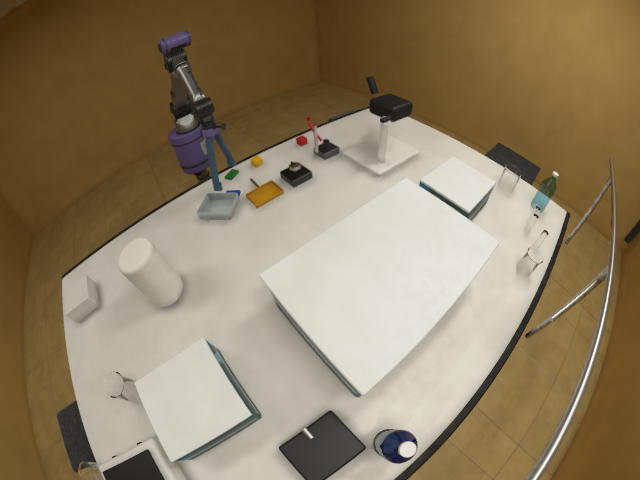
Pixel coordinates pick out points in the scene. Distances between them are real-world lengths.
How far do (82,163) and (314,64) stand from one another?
15.708 ft

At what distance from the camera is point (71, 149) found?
2745 mm

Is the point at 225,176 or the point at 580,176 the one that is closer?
the point at 225,176

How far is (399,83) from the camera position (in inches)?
146.99

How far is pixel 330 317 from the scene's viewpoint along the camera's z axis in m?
0.755

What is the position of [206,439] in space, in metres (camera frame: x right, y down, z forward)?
(-0.342, 0.602, 0.604)

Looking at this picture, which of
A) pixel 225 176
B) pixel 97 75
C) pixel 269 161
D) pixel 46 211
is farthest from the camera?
pixel 46 211

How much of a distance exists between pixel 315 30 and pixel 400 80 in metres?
2.208

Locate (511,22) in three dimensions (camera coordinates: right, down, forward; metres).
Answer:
(2.217, -2.517, 1.802)

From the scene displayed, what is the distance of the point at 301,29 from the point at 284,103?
1654 mm

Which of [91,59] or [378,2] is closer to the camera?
[91,59]

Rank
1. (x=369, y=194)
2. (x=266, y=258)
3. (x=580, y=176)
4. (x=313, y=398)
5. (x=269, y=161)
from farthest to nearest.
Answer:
(x=580, y=176)
(x=269, y=161)
(x=369, y=194)
(x=266, y=258)
(x=313, y=398)

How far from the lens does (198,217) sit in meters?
1.399

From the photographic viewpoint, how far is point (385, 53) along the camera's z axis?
3543mm

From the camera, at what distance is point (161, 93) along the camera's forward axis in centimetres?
333.5

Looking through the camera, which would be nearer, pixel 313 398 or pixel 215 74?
pixel 313 398

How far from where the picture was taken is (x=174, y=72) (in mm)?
1023

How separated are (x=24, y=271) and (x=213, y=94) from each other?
168.80 inches

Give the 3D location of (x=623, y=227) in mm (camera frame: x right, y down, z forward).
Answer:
(3803, -157, 1797)

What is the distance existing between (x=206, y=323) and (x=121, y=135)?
4.086m

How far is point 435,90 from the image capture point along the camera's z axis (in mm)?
3308

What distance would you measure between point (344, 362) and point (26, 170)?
510.3cm

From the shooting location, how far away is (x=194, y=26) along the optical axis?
293.5 cm
